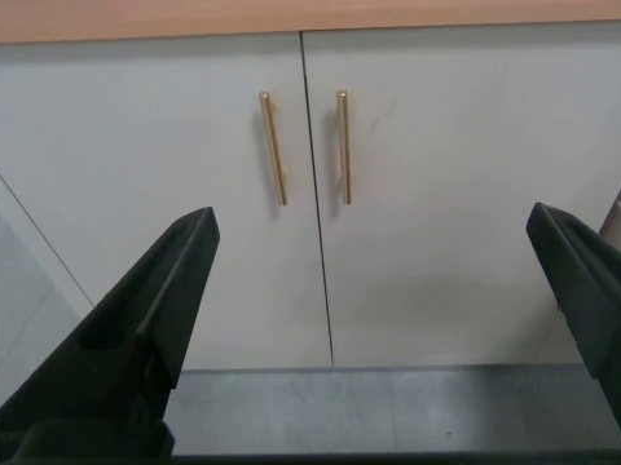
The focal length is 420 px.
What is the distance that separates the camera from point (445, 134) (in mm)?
464

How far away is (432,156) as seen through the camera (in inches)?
19.10

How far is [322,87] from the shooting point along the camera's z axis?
1.415ft

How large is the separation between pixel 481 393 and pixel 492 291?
32.3 centimetres

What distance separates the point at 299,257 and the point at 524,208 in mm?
314

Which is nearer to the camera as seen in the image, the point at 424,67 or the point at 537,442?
the point at 424,67

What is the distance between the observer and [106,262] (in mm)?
636

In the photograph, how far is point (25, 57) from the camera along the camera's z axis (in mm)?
428

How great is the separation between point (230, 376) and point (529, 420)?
0.630m

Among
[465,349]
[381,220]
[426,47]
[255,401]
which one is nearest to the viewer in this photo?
[426,47]

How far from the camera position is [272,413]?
2.848 feet

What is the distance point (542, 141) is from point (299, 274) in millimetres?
371

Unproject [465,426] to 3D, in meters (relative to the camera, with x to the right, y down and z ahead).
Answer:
(0.307, 0.389, 0.812)

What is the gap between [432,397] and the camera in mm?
857

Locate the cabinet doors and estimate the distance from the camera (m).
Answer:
(475, 206), 0.534 m

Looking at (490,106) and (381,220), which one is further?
(381,220)

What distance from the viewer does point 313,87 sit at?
1.416 ft

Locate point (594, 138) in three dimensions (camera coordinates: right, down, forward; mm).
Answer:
(326, -108, 458)
